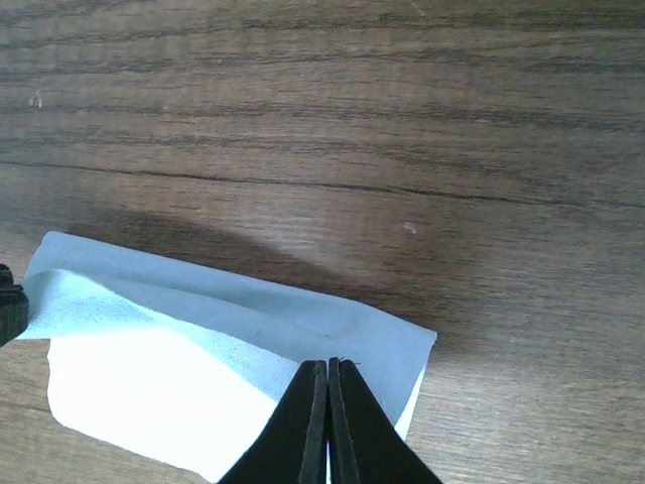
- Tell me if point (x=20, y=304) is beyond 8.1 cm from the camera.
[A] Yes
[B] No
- [A]
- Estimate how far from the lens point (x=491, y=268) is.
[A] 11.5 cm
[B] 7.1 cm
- [A]
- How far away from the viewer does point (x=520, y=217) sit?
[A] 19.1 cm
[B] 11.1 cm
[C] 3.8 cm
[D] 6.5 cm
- [B]
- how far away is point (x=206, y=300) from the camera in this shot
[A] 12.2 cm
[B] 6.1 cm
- [A]
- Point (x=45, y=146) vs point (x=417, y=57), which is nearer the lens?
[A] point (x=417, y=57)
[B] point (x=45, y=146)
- [A]
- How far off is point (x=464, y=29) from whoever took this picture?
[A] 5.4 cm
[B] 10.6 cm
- [B]
